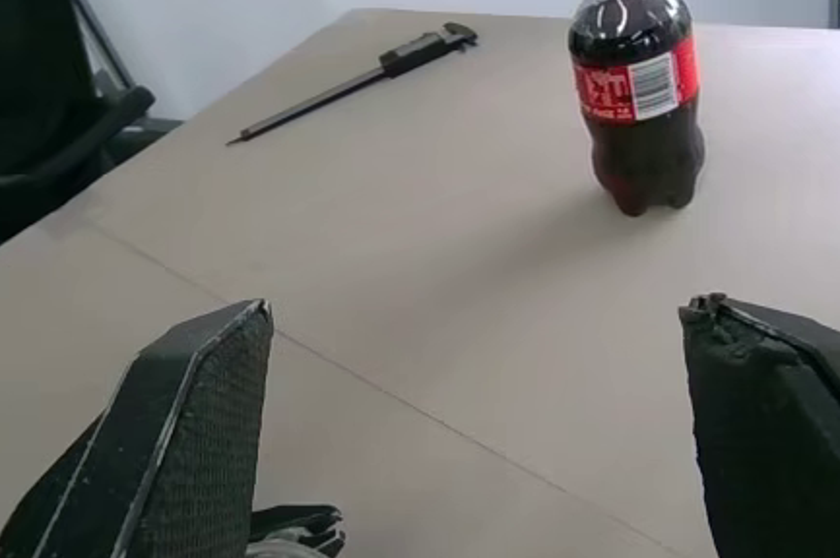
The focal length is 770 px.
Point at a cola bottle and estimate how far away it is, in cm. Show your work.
Position in the image: (631, 35)
Opposite edges: (575, 72), (694, 53)
Size in the image = √((694 − 575)² + (72 − 53)²) = 121 px
True size ≈ 5.6 cm
Depth = focal length × true size ÷ size in the image = 770 × 5.6 ÷ 121 = 35.6 cm
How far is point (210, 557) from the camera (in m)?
0.073
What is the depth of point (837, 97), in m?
0.440
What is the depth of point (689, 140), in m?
0.388
